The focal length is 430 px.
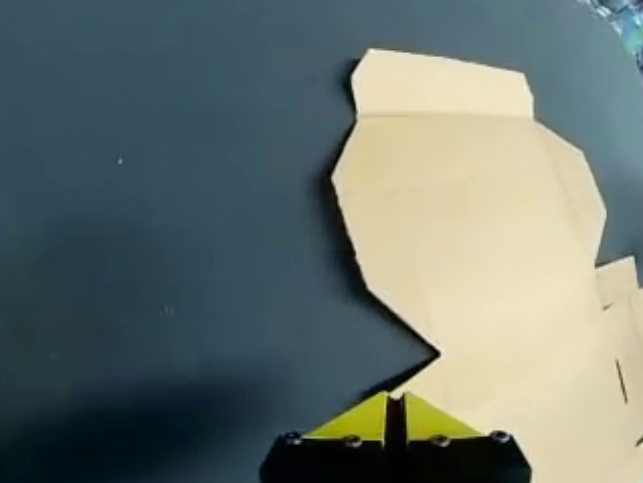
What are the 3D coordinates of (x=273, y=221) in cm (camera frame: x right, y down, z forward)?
(-2.2, -0.9, 19.3)

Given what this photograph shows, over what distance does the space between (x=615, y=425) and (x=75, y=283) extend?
1.244 feet

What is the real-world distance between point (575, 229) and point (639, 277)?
13.5 centimetres

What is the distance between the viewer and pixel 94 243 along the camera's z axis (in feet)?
0.509

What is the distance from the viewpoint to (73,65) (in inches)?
6.55

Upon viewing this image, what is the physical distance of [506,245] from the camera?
0.255 metres

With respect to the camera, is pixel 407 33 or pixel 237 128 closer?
pixel 237 128

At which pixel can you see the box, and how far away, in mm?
(506,251), 253 mm

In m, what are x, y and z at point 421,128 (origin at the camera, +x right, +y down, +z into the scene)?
(0.060, -0.070, 0.250)

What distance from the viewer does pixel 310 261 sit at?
0.641ft

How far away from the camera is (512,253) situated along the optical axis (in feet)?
0.839

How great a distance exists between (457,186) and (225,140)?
14.1 centimetres

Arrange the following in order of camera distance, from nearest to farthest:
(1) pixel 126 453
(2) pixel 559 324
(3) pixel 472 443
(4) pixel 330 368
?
1. (3) pixel 472 443
2. (1) pixel 126 453
3. (4) pixel 330 368
4. (2) pixel 559 324

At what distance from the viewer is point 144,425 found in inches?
5.67

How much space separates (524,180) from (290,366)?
218mm

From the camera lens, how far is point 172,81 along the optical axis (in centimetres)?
18.8

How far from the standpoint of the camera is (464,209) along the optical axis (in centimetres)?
24.6

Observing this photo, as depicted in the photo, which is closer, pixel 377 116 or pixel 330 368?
pixel 330 368
